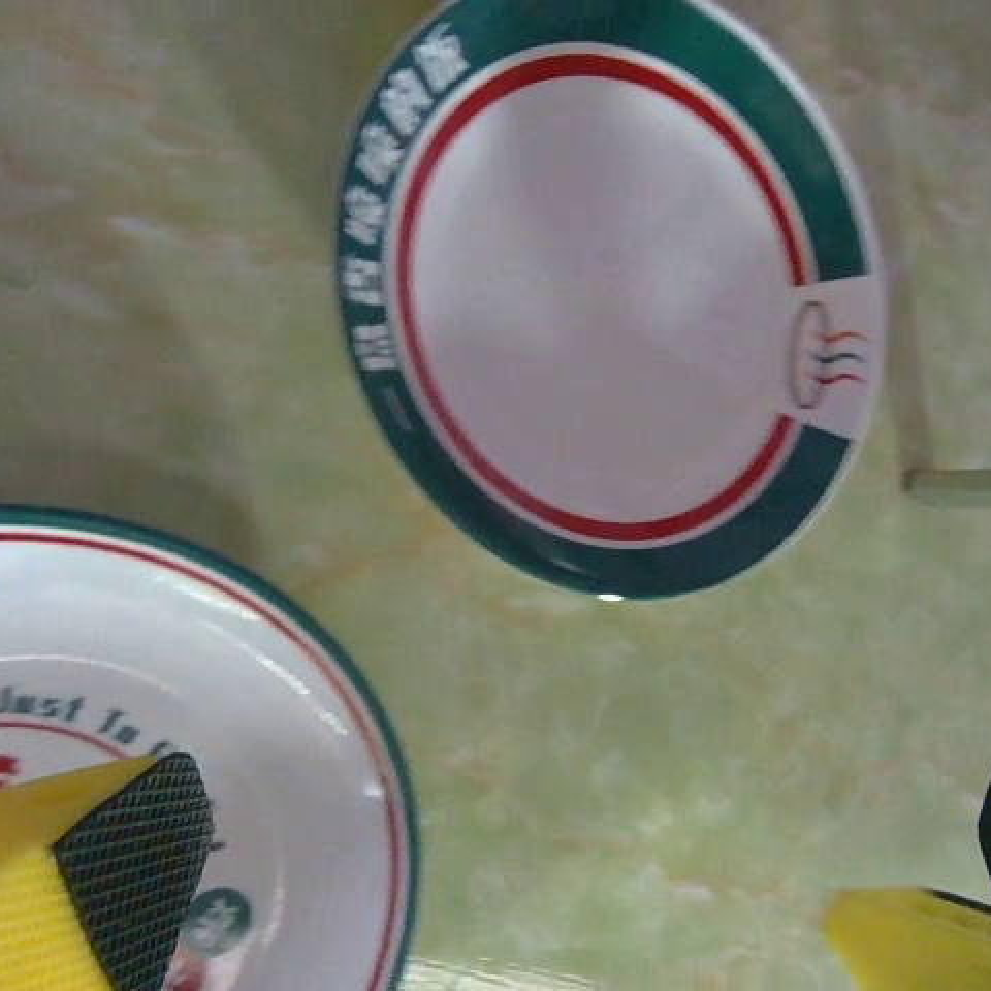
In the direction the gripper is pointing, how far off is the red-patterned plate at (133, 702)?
Close to 8.4 centimeters.
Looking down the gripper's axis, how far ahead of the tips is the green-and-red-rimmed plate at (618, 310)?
20.2 centimeters forward.
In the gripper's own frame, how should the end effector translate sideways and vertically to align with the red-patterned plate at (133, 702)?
The gripper should go 11.9 centimeters to the left and 7.5 centimeters down.
